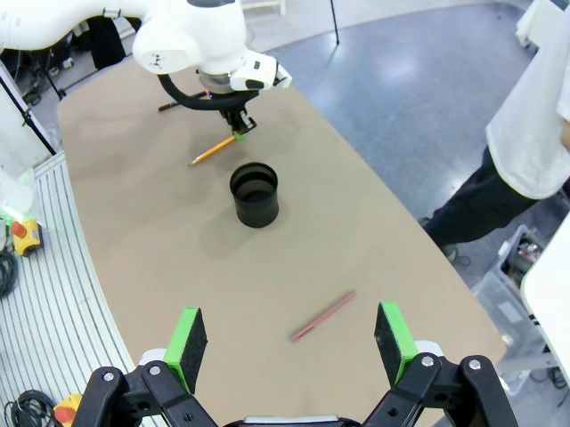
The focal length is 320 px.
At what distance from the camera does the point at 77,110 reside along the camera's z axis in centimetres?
75.9

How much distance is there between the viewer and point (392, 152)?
1849mm

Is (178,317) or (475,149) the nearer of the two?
(178,317)

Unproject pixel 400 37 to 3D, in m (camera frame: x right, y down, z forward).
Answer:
(1.009, -1.619, 2.400)

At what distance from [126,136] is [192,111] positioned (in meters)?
0.18

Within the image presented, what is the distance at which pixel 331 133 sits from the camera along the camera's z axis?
706 millimetres

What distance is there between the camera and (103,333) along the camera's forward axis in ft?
2.10

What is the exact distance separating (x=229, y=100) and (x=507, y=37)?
384.6 cm

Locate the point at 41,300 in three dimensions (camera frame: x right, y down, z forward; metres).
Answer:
(-0.643, 0.206, 0.664)

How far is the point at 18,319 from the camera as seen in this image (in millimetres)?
635

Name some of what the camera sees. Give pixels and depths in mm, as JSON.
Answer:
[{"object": "reddish-brown pen", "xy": [322, 315], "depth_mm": 535}]

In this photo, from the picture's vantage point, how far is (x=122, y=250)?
0.59 metres

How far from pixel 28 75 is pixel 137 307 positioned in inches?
129.31

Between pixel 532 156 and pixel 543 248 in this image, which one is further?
pixel 543 248

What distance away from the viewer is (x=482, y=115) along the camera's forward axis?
2.03 meters

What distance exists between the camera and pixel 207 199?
2.082 ft

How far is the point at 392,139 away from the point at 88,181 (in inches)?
67.70

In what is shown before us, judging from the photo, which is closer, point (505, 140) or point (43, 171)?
point (505, 140)
